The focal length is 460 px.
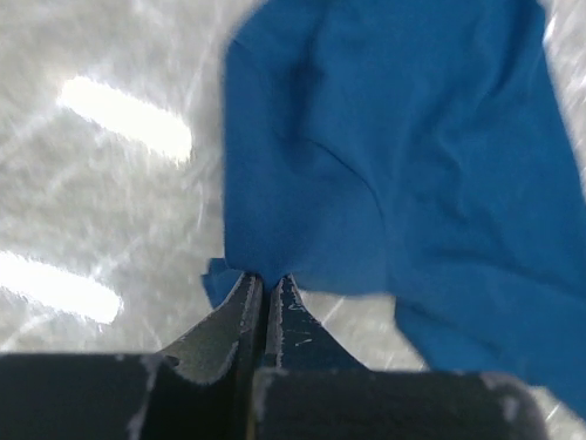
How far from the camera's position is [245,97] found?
34.6 cm

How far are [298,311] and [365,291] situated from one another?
0.286m

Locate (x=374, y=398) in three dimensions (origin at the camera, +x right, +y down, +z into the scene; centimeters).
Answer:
(0.6, 1.2, 3.2)

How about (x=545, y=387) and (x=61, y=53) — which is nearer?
(x=61, y=53)

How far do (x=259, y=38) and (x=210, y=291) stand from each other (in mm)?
198

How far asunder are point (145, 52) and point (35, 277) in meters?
0.180

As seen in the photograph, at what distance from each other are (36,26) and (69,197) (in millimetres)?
119

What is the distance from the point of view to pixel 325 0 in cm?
36.3

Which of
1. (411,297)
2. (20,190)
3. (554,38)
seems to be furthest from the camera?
(554,38)

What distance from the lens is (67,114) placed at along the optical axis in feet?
1.053

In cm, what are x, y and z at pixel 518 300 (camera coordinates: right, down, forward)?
(20.6, 7.4, 41.7)

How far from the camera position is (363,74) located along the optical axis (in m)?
0.369

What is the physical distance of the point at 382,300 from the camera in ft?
1.308

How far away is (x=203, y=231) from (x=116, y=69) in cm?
13.3

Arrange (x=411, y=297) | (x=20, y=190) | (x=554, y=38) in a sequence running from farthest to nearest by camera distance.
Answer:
(x=554, y=38) → (x=411, y=297) → (x=20, y=190)

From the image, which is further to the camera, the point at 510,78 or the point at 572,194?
the point at 572,194

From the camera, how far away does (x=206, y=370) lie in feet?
0.233

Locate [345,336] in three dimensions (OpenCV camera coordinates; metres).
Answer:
(0.044, 0.099, 0.391)

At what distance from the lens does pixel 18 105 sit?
312 mm

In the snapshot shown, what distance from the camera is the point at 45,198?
0.320m

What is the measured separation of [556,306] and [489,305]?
74 mm

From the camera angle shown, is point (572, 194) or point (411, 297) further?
point (572, 194)

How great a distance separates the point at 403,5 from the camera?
37.9cm
